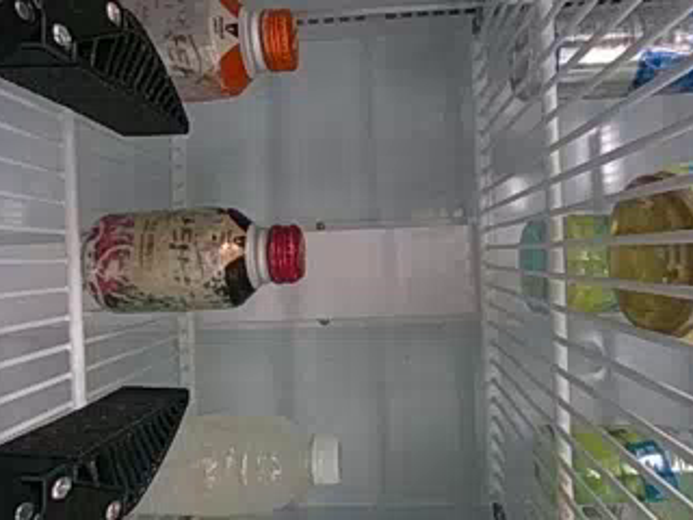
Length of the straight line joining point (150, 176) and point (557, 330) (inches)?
13.7 inches
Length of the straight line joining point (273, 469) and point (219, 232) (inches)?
5.8 inches
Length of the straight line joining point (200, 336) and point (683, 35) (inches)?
17.4 inches
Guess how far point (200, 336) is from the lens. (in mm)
460 millimeters or so.
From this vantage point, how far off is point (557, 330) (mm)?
About 253 millimeters from the camera.
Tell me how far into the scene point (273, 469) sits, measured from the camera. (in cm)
I'd say 28.6 centimeters.
